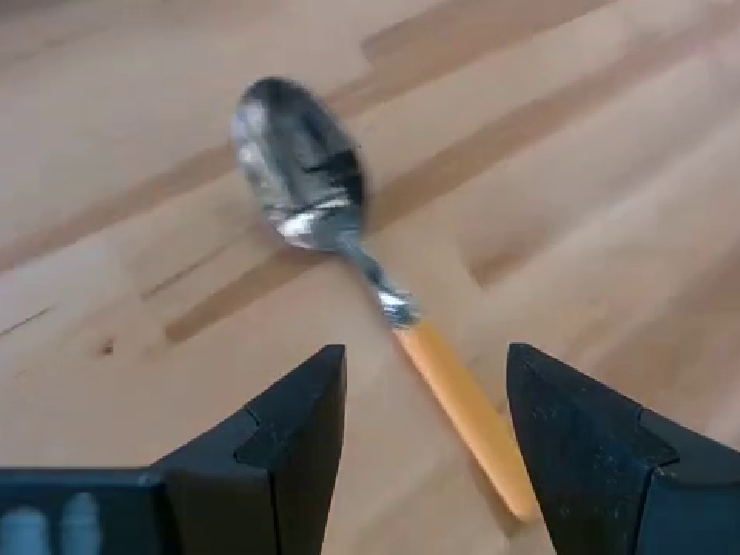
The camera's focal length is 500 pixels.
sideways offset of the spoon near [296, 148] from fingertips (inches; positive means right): -1.6
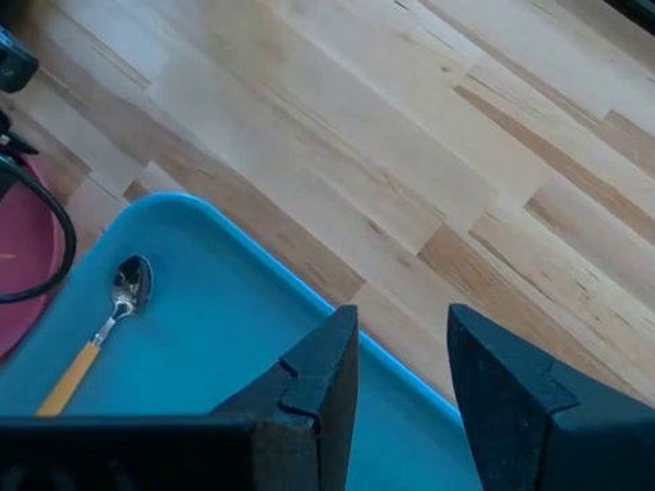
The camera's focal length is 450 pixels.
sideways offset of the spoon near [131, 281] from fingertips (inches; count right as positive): -8.6
